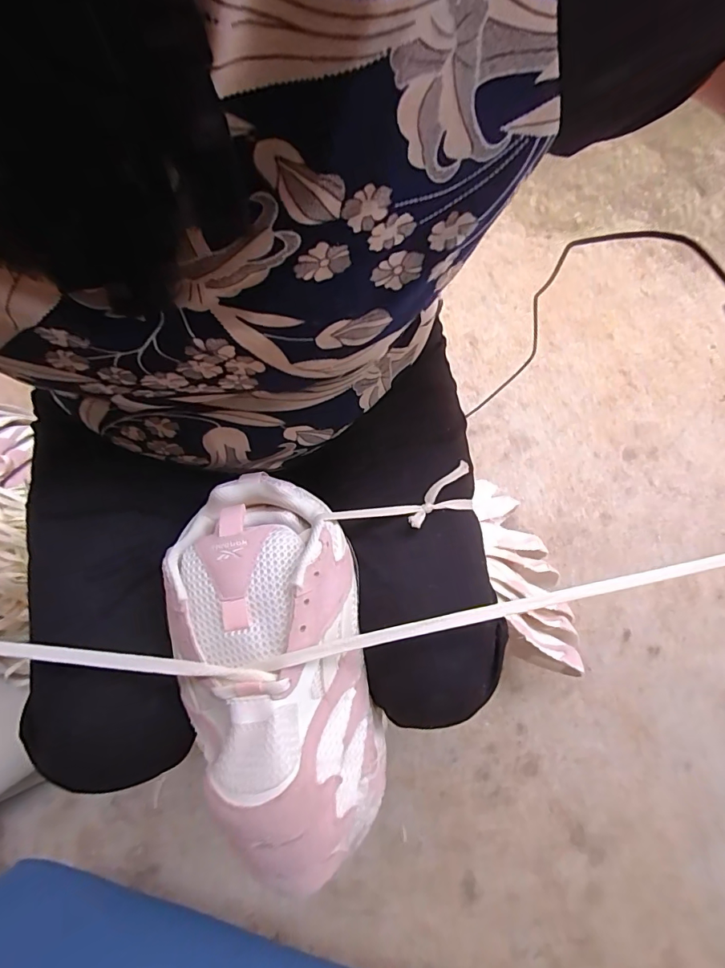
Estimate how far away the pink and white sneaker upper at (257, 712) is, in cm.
29.2
